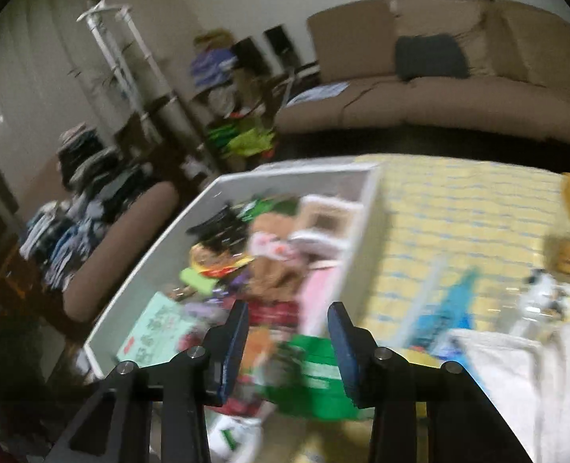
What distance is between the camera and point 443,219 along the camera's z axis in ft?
0.99

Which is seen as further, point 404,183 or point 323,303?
point 404,183

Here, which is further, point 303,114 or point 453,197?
point 303,114

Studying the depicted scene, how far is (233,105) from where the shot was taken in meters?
1.59

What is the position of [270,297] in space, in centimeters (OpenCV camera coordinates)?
(-1.5, 6.5, 23.4)

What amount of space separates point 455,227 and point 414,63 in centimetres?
106.3

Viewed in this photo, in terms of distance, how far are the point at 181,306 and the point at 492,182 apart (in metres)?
0.54

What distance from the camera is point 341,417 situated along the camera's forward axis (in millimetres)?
125

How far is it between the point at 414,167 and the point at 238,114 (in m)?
1.26

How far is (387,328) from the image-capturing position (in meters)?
0.23

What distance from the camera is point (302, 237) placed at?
0.25 m

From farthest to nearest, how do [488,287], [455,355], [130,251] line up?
[130,251] > [488,287] > [455,355]

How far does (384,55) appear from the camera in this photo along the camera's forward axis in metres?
1.01

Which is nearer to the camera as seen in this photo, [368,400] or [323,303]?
[368,400]

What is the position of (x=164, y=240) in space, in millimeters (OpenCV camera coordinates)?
(-203, 14, 376)

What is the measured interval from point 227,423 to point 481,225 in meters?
0.42

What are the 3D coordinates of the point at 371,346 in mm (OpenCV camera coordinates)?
(34, 45, 83)

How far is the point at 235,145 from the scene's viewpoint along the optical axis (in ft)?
4.71

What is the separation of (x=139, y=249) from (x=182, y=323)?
722 millimetres

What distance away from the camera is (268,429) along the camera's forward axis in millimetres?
124

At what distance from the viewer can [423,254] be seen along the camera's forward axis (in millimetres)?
280

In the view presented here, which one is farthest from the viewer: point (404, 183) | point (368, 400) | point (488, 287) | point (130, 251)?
point (130, 251)

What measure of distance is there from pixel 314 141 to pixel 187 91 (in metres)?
1.26
